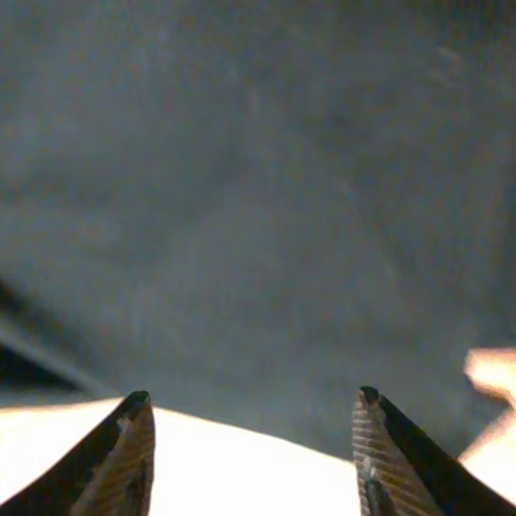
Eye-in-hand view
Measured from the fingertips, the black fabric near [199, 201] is 138 mm away.
